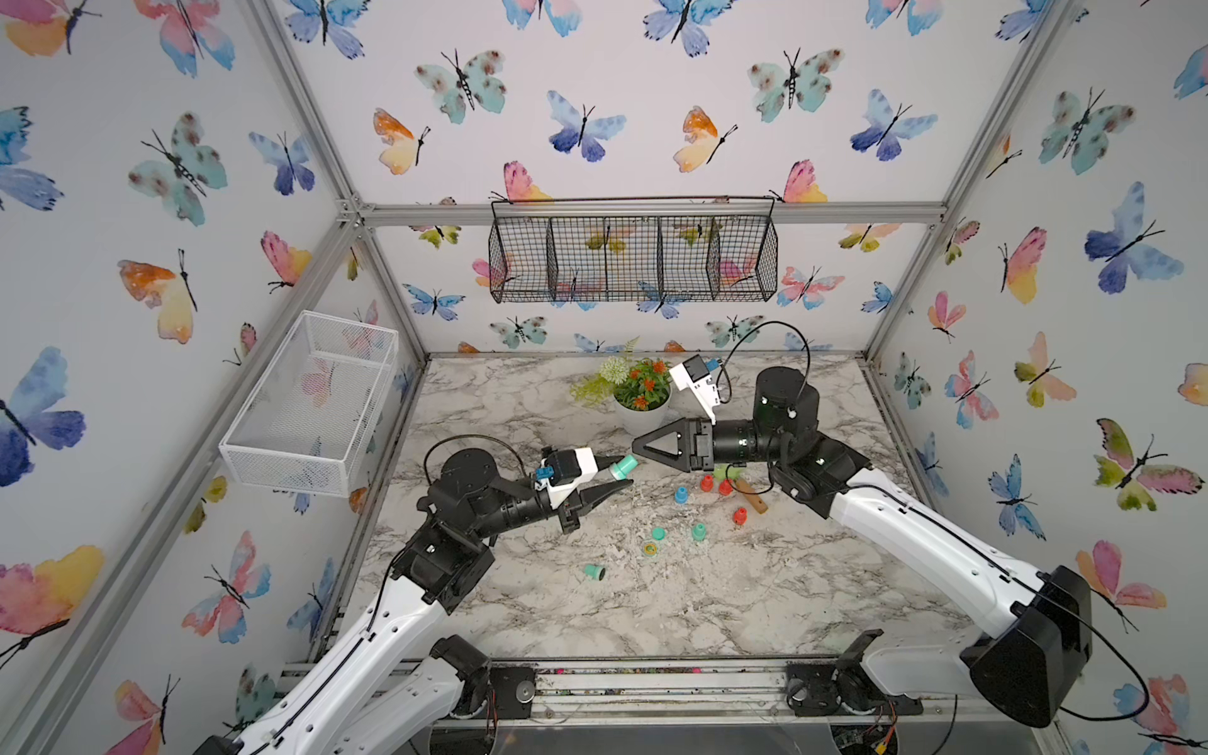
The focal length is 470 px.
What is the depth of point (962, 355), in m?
0.94
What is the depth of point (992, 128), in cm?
82.2
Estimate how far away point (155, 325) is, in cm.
59.1
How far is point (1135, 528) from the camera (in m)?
0.61
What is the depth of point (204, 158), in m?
0.66
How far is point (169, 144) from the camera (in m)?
0.61
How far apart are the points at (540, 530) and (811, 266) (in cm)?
82.7
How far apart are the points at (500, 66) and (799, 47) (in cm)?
48.7
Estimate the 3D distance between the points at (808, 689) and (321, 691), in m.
0.68
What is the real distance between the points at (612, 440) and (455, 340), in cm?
51.4
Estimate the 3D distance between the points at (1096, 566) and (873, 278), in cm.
67.3
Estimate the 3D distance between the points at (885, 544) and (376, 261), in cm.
106.3
